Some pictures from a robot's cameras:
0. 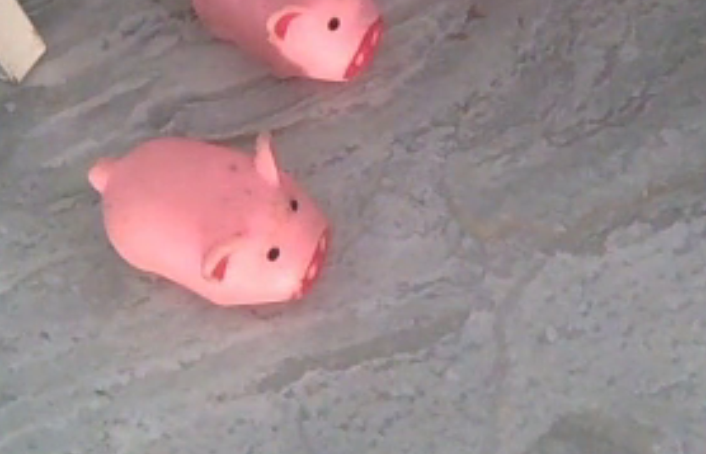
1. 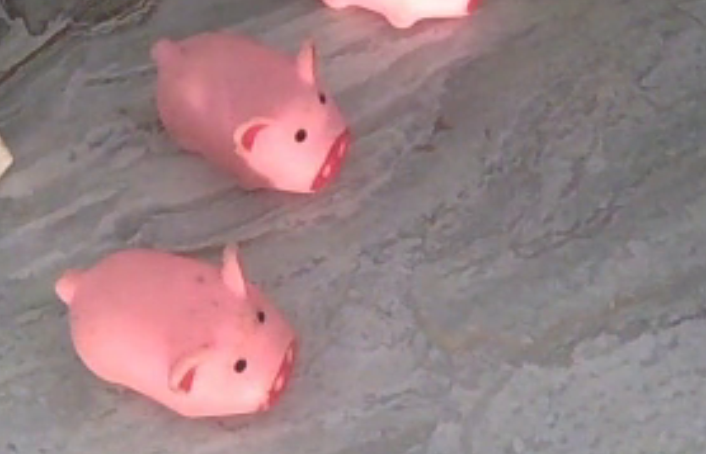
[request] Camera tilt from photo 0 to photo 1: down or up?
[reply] up
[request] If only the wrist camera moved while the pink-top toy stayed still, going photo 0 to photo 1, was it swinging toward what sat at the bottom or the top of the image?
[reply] the top
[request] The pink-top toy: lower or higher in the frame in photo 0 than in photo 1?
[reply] higher
